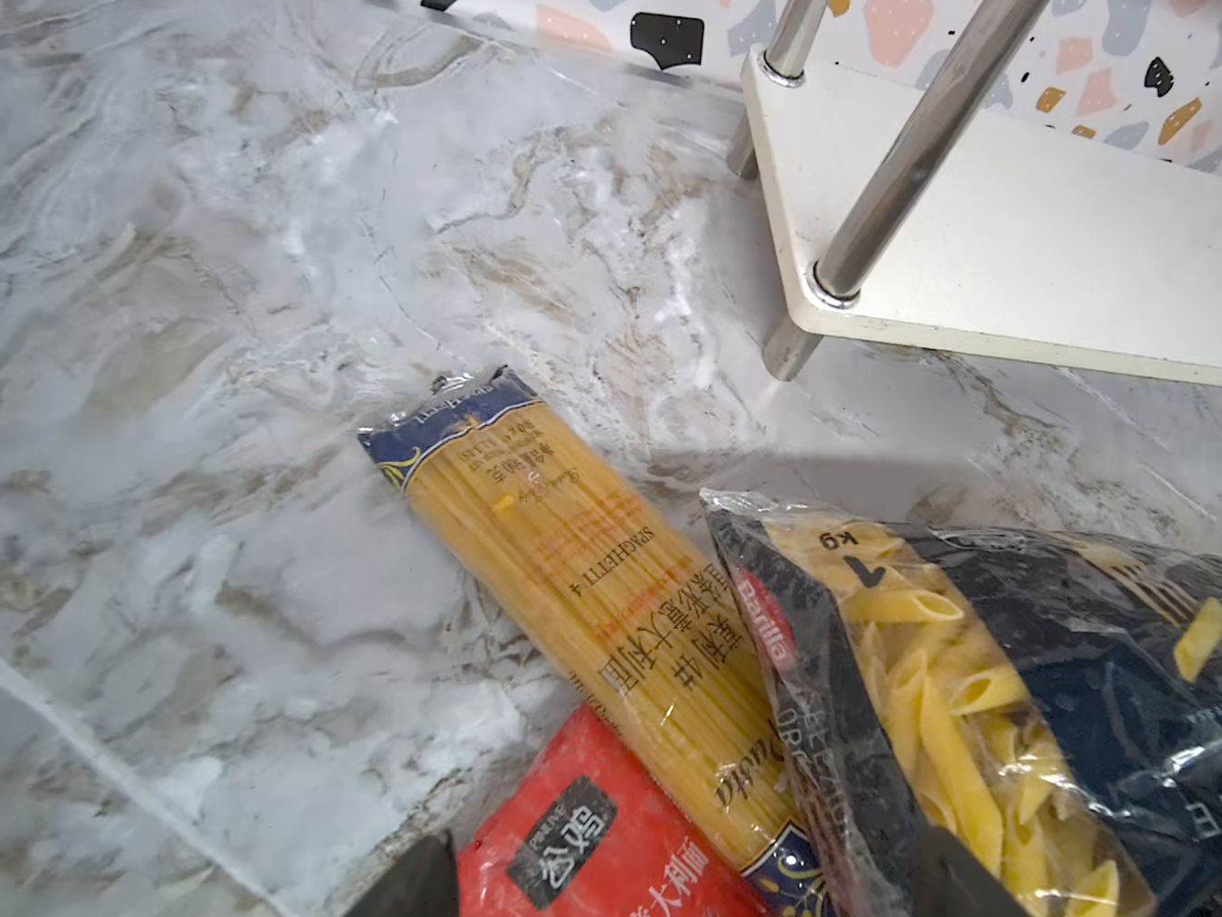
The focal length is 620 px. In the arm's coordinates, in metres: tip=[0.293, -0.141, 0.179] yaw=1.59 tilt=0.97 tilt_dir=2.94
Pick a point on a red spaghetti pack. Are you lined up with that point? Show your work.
Red spaghetti pack: at (611, 883)
Where the gripper would land, going straight down: (559, 869)
Gap right in the picture ≈ 0.017 m
Gap up in the picture ≈ -0.004 m
Picture right, in the arm's axes = (cos(yaw), sin(yaw)) = (cos(1.59), sin(1.59)) = (-0.019, 1.000)
Picture up, in the arm's axes = (-sin(yaw), cos(yaw)) = (-1.000, -0.019)
Move = gap right · picture right + gap up · picture up = 0.017 · (-0.019, 1.000) + (-0.004) · (-1.000, -0.019) = (0.004, 0.017) m
Target = tip + move = (0.293, -0.141) + (0.004, 0.017) = (0.297, -0.124) m
Distance to move = √(0.004² + 0.017²) = 0.017 m
Lined up (within 0.02 m)? 0.017 < 0.02, so yes
